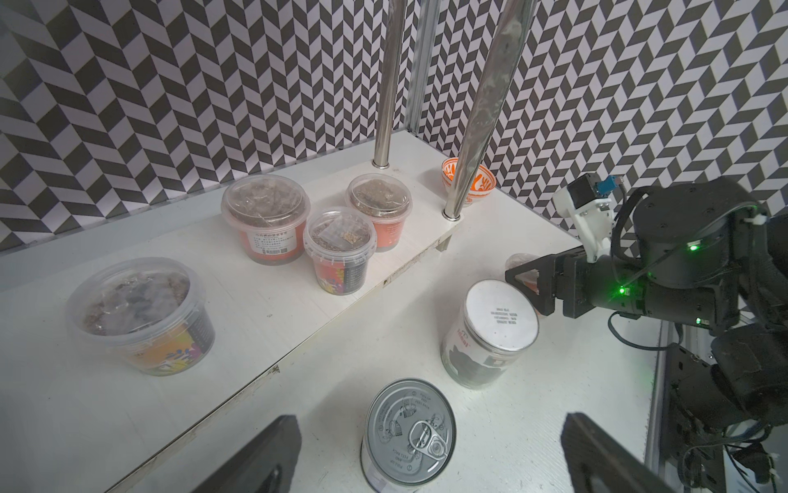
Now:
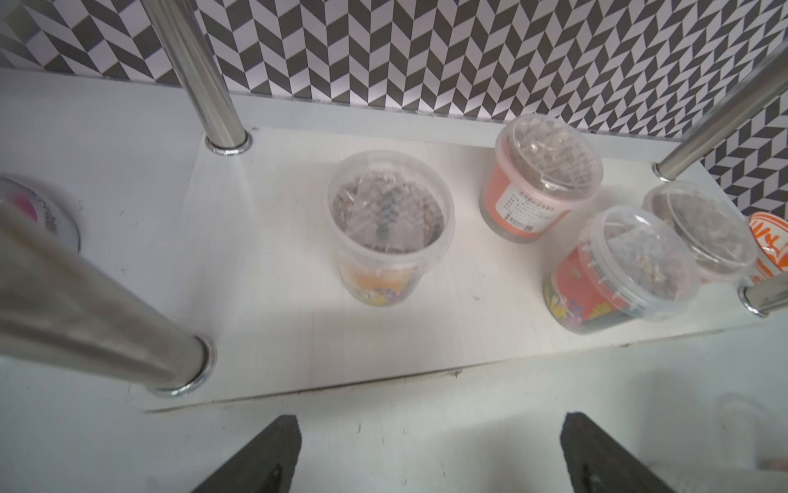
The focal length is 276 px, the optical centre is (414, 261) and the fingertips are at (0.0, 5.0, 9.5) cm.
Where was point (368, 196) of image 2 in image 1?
[117, 301]
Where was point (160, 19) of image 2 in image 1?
out of view
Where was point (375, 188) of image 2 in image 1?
[121, 293]
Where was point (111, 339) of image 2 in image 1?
out of view
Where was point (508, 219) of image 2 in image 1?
[266, 253]
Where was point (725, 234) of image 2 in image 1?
[393, 193]
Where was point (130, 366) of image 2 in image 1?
out of view
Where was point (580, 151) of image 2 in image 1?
[287, 186]
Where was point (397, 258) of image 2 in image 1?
[159, 325]
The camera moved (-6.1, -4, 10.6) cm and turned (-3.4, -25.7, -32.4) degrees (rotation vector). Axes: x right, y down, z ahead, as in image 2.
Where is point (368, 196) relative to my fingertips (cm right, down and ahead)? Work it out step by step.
In image 1: (117, 301)
Lens distortion: small
Without the rotation = (117, 301) rotated by (3.4, 25.7, 32.4) degrees = (321, 183)
Disparity in x = 321 - 368 = -47 px
Pixels from centre = 321 - 414 = -93 px
Depth = (focal length * move right - pixels from centre * move ahead) / disparity = (276 * (-6.1) - (-93) * 10.6) / (-47) = (-1683.6 - (-985.8)) / (-47) = -697.8 / (-47) = 14.8 cm
Right of the camera ≈ -2.5 cm
Down from the camera ≈ -3.3 cm
From the fingertips = (right, down, depth) - fingertips = (-2.5, -3.3, 14.8) - (0.0, 5.0, 9.5) = (-2.5, -8.3, 5.3) cm
Would closing now pinch that exact spot? no
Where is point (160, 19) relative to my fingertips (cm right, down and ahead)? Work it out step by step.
In image 1: out of view, so can't triangulate
Depth ≈ 14.7 cm
Right of the camera ≈ -13.6 cm
Down from the camera ≈ -12.1 cm
From the fingertips = (right, down, depth) - fingertips = (-13.6, -12.1, 14.7) - (0.0, 5.0, 9.5) = (-13.6, -17.1, 5.2) cm
Would closing now pinch that exact spot? no
